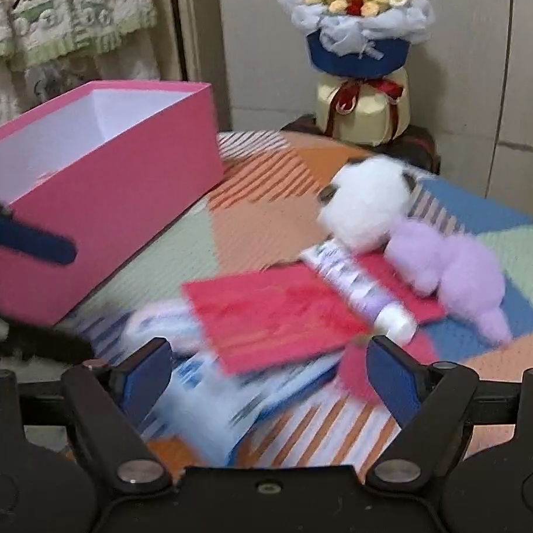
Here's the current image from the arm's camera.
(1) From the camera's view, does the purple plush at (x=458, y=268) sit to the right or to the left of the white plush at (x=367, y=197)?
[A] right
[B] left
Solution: [A] right
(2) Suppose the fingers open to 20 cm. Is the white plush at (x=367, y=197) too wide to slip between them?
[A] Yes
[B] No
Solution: [B] No
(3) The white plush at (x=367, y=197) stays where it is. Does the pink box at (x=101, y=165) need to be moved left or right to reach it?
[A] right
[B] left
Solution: [A] right
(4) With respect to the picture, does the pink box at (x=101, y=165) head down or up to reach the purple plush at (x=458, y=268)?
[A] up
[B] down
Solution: [B] down
